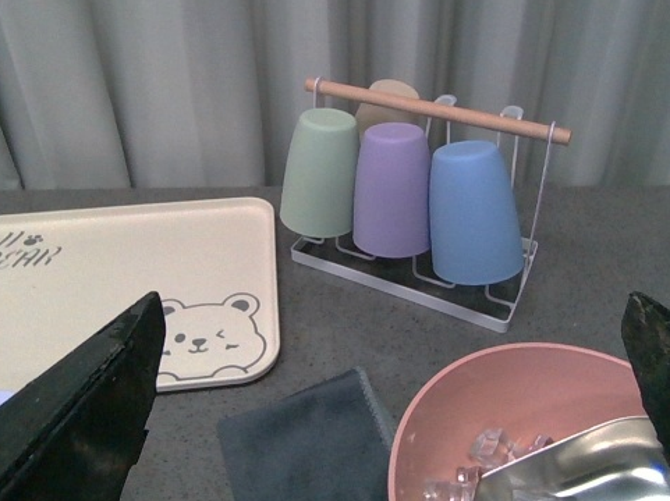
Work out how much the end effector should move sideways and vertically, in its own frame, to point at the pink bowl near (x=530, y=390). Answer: 11.4 cm to the right, 22.2 cm down.
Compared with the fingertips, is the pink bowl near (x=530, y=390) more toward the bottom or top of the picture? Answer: Bottom.
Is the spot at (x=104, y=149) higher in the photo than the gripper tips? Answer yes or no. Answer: Yes.
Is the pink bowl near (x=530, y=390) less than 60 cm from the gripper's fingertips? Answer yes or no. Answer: Yes.
